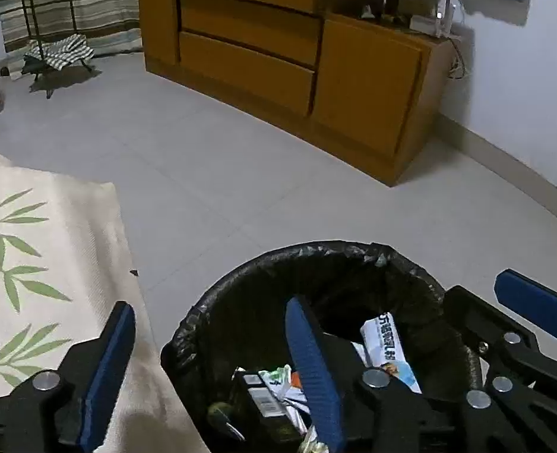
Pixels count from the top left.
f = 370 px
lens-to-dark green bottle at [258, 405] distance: 10.8 inches.
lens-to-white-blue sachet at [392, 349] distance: 11.9 inches.
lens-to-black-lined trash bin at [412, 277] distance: 12.0 inches.
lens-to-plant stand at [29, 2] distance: 51.9 inches.
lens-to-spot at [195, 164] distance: 47.2 inches.
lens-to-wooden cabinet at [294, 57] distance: 45.0 inches.
